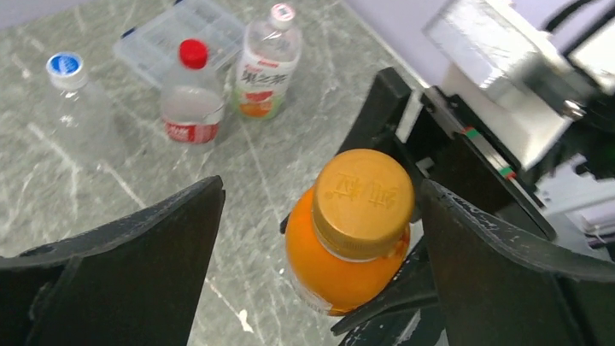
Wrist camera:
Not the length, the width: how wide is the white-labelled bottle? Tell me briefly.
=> Just about 78mm.
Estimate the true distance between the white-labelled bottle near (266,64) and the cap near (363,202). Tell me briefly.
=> 410mm
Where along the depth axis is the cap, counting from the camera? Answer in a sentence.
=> The depth is 139mm.
